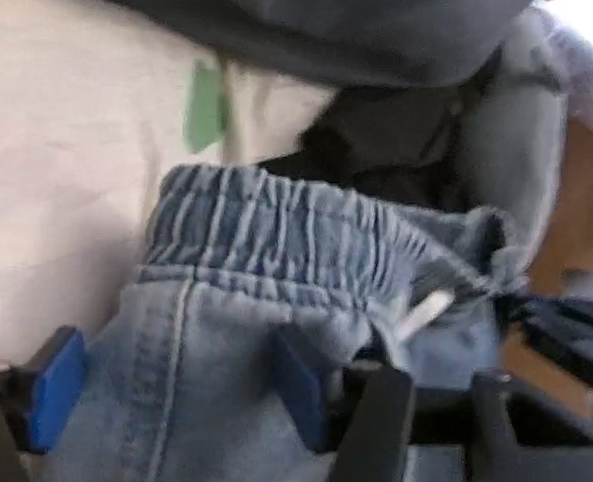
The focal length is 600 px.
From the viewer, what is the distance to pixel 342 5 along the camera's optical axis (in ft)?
0.983

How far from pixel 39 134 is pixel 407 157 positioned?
10.53 inches

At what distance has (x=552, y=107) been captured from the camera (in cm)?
42.9

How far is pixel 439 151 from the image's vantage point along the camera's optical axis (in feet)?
1.397

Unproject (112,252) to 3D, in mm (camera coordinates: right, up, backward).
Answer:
(-73, -5, -224)

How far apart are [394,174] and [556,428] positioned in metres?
0.325

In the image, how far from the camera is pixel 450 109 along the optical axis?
433 millimetres

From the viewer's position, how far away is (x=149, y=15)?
27.0cm

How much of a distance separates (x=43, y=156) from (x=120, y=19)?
9.5 centimetres

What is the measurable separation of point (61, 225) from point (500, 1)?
1.041ft

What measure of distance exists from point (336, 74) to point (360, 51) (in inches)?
0.93

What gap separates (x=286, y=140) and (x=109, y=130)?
13.6 centimetres

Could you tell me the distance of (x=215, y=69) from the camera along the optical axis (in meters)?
0.315

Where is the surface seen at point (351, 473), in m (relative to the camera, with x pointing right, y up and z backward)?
(0.008, -0.030, -0.071)

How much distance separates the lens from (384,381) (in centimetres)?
10.0

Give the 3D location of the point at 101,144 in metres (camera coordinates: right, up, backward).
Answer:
(-0.080, 0.040, -0.228)

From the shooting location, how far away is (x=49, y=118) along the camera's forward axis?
20.4cm

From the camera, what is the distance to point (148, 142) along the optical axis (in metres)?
0.253
